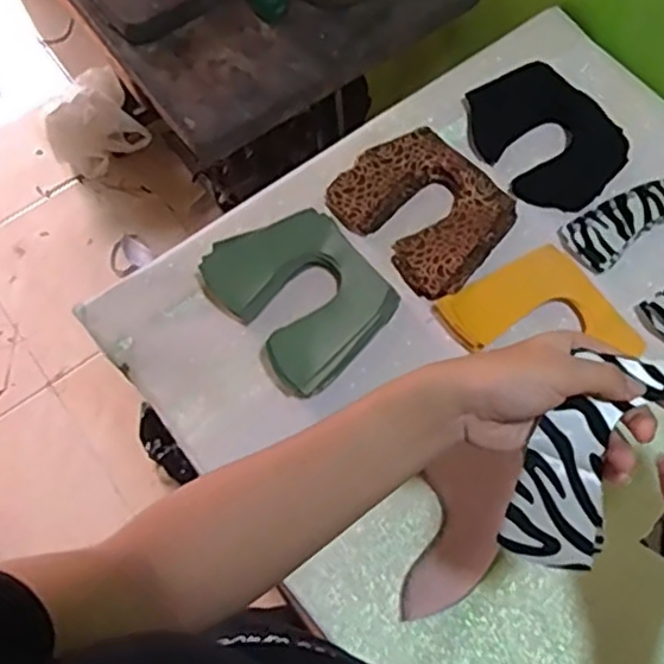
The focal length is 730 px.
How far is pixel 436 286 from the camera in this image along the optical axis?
66.8cm

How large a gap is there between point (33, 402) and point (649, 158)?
4.134ft

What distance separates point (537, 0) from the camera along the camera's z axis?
0.833 meters

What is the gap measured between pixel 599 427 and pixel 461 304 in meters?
0.278

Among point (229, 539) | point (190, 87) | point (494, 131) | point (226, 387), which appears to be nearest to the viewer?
point (229, 539)

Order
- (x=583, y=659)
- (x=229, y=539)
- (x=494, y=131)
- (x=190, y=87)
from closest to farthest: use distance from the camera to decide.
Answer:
1. (x=229, y=539)
2. (x=583, y=659)
3. (x=494, y=131)
4. (x=190, y=87)

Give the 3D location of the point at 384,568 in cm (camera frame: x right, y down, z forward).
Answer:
(4.4, 19.2, 59.2)

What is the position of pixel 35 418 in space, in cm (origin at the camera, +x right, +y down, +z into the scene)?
(-59.2, 17.5, 151.5)

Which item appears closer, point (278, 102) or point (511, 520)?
point (511, 520)

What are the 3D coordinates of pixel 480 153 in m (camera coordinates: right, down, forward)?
(0.155, -0.184, 0.744)

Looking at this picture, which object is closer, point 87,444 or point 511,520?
point 511,520

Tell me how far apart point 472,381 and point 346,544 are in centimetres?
28.1

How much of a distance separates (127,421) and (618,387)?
1271 mm

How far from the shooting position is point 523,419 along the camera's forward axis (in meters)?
0.386

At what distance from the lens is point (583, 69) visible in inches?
30.57

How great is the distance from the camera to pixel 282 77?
2.670ft

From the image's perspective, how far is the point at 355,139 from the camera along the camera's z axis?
29.71 inches

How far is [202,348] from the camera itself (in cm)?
67.0

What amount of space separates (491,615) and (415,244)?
0.334 meters

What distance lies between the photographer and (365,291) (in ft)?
2.162

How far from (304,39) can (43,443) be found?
1.027 m

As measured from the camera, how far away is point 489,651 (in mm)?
562

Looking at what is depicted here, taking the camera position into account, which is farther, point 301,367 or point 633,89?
point 633,89
